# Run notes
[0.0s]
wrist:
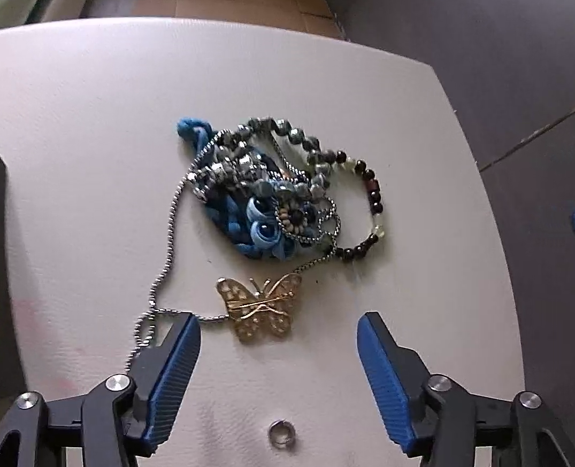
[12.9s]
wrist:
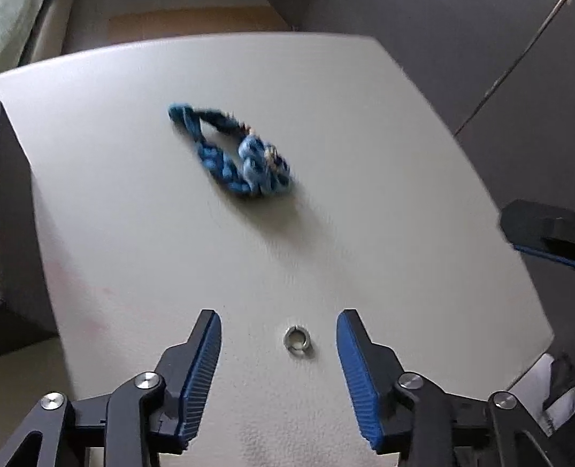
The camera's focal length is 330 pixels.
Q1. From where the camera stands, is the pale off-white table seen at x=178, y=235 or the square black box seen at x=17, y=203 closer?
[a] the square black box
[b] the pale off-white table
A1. [a]

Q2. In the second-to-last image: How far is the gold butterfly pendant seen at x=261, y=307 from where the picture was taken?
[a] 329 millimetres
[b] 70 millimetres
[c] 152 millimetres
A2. [c]

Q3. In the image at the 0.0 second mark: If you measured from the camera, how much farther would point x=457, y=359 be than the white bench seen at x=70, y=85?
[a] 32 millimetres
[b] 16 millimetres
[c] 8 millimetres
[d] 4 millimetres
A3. [a]

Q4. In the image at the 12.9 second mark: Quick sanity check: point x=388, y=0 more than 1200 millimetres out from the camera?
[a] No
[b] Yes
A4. [a]

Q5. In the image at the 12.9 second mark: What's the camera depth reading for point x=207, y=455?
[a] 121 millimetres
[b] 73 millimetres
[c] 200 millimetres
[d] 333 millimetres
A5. [a]

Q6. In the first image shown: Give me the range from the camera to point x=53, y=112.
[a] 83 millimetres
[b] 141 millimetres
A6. [b]

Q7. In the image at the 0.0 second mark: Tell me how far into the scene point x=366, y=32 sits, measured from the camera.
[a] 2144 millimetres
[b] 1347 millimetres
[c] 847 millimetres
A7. [c]

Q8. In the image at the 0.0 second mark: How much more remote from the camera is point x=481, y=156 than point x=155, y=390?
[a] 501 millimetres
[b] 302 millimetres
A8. [a]

